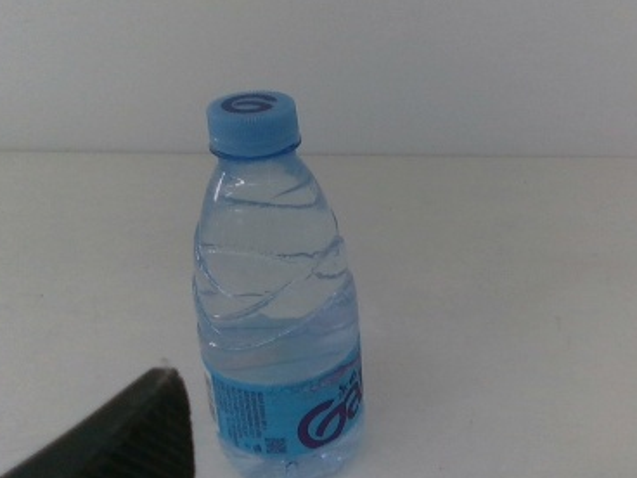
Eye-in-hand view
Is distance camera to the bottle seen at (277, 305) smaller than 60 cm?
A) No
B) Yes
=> B
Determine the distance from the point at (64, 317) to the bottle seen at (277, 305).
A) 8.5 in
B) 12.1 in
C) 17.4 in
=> A
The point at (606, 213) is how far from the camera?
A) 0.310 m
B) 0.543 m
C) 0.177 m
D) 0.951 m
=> B
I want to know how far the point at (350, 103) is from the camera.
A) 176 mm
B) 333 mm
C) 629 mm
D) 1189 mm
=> C
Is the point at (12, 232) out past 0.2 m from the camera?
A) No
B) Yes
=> B
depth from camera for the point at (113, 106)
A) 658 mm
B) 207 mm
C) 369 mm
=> A
